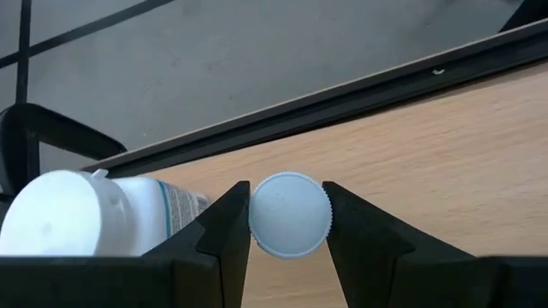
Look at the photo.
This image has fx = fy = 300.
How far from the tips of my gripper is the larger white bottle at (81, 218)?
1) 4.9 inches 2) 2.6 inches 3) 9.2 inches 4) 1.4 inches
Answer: 2
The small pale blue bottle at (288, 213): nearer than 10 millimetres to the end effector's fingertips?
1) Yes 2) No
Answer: 2
